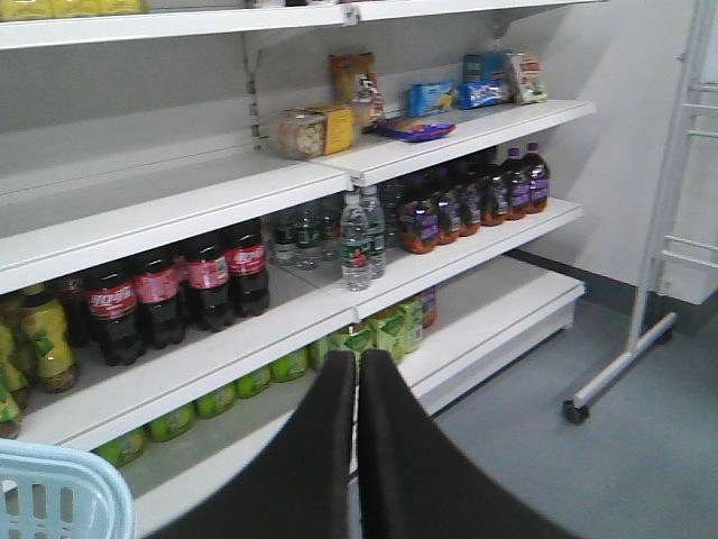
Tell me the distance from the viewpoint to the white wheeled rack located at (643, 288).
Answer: Approx. 147.9 centimeters
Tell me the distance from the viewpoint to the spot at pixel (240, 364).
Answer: Approx. 103.3 centimeters
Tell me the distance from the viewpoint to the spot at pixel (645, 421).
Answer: Approx. 142.7 centimeters
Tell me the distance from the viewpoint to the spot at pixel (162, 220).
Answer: Approx. 87.8 centimeters
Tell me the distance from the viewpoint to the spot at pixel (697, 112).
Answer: Approx. 126.0 centimeters
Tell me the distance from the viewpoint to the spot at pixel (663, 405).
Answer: Approx. 147.7 centimeters
